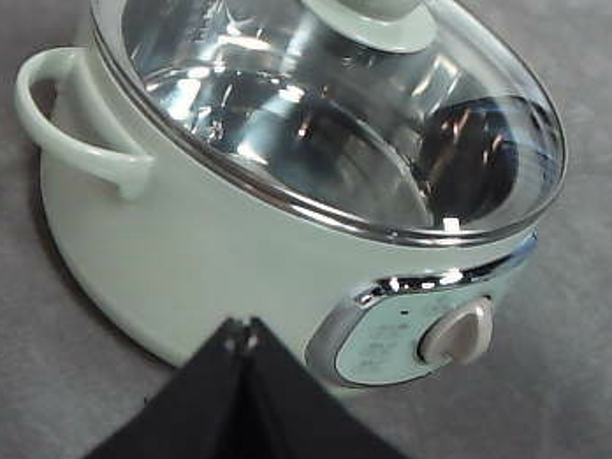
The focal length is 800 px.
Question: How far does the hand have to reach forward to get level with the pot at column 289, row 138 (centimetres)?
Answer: Looks like 34.0 centimetres.

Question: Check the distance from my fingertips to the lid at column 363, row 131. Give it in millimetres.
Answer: Roughly 346 millimetres.

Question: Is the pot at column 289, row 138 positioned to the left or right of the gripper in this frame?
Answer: Pretty sure it's right.

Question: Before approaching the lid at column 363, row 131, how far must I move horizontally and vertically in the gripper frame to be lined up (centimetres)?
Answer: Go 7.1 centimetres right and 6.2 centimetres down.

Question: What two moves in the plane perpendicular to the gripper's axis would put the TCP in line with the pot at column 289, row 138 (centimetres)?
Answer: Move 2.8 centimetres right and 6.9 centimetres down.

